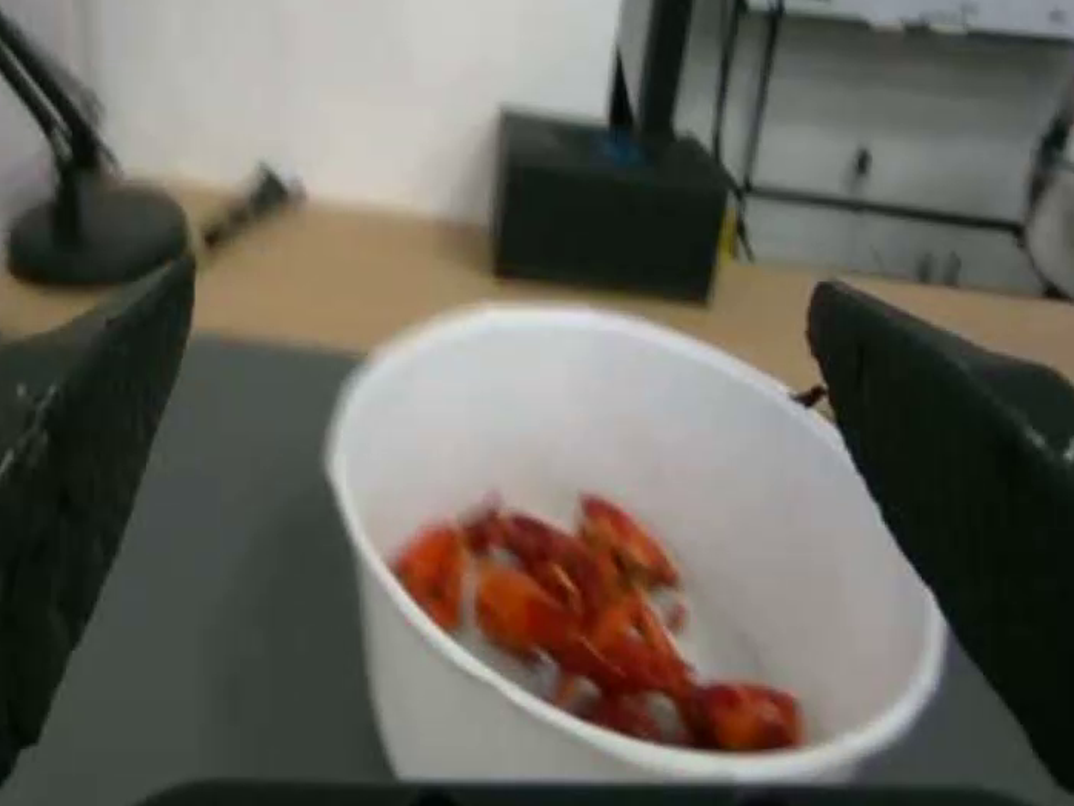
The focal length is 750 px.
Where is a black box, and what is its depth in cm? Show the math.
Position in the image: (593, 206)
Edges: (496, 191), (728, 221)
Apparent span = √((728 - 496)² + (221 - 191)²) = 234 px
Physical span ≈ 20.4 cm
Distance from the camera = focal length · physical span / apparent span = 750 · 20.4 / 234 = 65.4 cm
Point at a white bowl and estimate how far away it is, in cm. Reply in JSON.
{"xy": [536, 406], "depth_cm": 39.6}
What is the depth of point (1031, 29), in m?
2.802
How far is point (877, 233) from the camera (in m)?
3.106
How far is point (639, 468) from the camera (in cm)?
38.8
